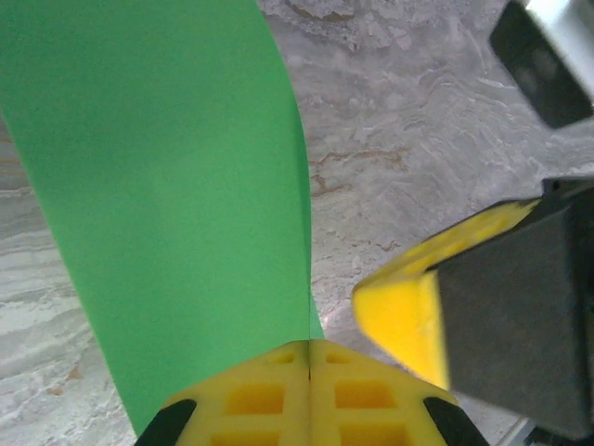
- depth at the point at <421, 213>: 8.2 in
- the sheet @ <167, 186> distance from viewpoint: 5.8 in
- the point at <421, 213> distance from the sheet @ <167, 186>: 5.4 in
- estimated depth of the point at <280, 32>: 6.9 in
